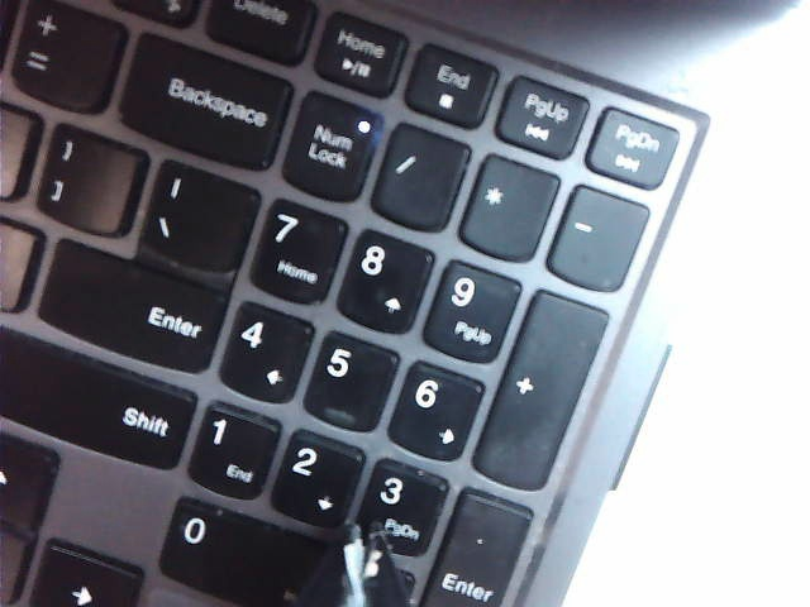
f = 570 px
Would the gripper have to move left or right to meet the keypad Enter key?
=> Right
up or down in the picture so the gripper points at the keypad Enter key
=> Down
